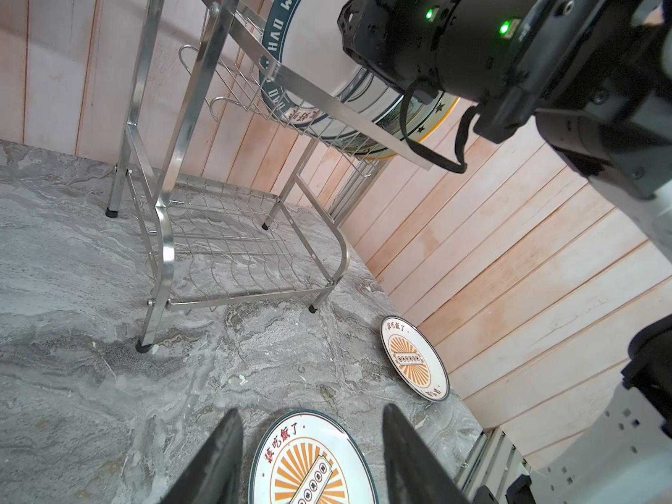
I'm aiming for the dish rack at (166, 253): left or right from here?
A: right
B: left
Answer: B
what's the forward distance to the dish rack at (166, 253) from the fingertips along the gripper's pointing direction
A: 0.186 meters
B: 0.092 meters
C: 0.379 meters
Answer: A
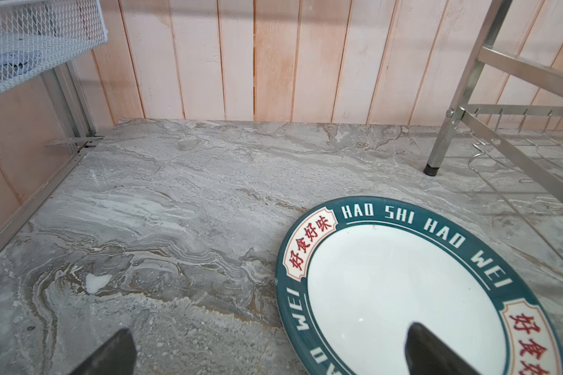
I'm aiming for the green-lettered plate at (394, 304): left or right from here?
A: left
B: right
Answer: B
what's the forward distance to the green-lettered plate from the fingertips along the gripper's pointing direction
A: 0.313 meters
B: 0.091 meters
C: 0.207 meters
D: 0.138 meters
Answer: B
